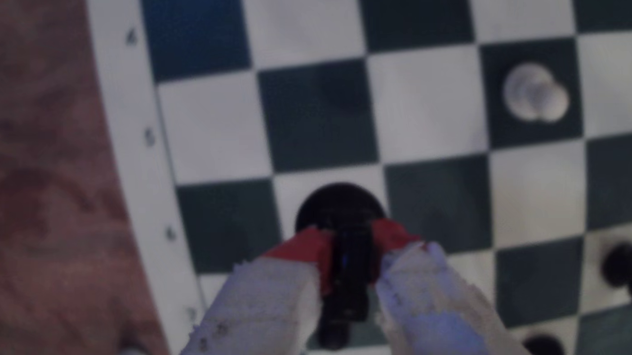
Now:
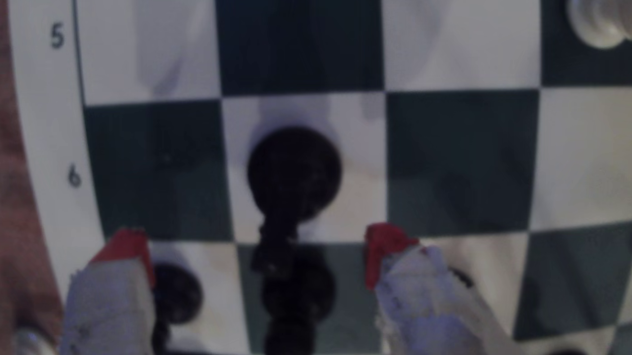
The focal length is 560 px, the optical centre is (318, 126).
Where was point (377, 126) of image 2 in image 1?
[379, 188]
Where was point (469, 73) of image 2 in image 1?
[438, 146]
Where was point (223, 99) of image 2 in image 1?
[275, 176]
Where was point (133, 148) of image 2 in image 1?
[214, 212]
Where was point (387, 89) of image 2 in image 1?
[383, 162]
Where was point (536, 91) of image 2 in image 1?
[486, 155]
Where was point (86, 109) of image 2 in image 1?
[178, 187]
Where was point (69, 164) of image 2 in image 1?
[166, 225]
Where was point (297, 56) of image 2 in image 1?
[321, 145]
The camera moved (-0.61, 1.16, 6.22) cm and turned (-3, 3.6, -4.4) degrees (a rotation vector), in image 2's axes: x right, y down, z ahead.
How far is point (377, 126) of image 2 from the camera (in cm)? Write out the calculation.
In image 1: (379, 188)
Lens distortion: small
Corrected for the turn = (379, 188) rotated by (3, -3.6, 4.4) degrees = (340, 161)
Disparity in x = 340 - 377 = -37 px
Pixels from centre = 340 - 318 = 22 px
Depth = (focal length * move right - pixels from centre * move ahead) / disparity = (560 * (-0.61) - 22 * 6.22) / (-37) = (-341.6 - 136.84) / (-37) = -478.44 / (-37) = 12.9 cm
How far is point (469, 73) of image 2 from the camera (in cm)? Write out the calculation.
In image 1: (438, 146)
Lens distortion: small
Corrected for the turn = (438, 146) rotated by (3, -3.6, 4.4) degrees = (401, 124)
Disparity in x = 401 - 469 = -68 px
Pixels from centre = 401 - 318 = 83 px
Depth = (focal length * move right - pixels from centre * move ahead) / disparity = (560 * (-0.61) - 83 * 6.22) / (-68) = (-341.6 - 516.26) / (-68) = -857.86 / (-68) = 12.6 cm
